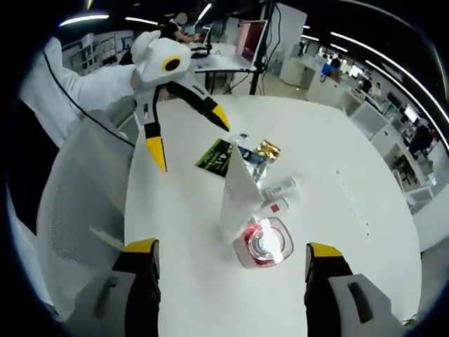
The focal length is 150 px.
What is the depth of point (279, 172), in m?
0.368
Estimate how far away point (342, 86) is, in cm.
168.2
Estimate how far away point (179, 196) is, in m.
0.295
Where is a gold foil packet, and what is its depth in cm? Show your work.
Pixel: (265, 149)
Opposite edges: (258, 145), (279, 155)
Span in pixels = √((279 − 258)² + (155 − 145)²) = 23 px
Real span ≈ 6.6 cm
Distance from the camera = focal length × real span / span in pixels = 150 × 6.6 / 23 = 43.0 cm
